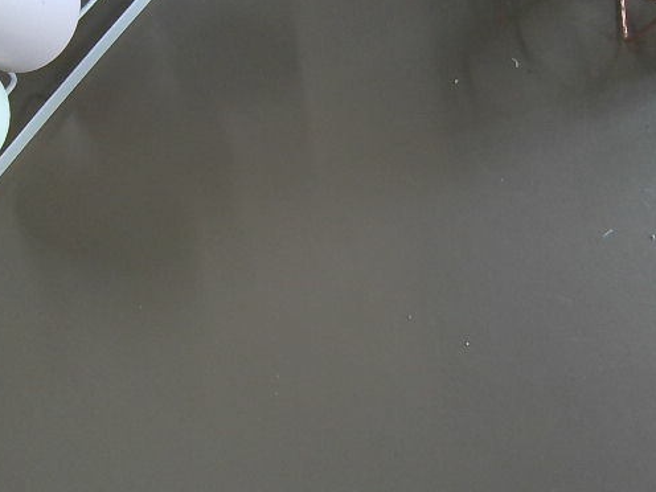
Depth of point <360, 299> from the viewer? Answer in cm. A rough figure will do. It's roughly 41cm from the lens.
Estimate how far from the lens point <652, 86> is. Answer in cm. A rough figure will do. 45cm or so.
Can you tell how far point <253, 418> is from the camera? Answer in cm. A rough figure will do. It's 39cm away.
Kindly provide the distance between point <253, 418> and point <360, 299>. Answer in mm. Approximately 104mm.
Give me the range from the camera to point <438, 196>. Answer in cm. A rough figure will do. Around 43cm.
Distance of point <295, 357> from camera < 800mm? Yep.
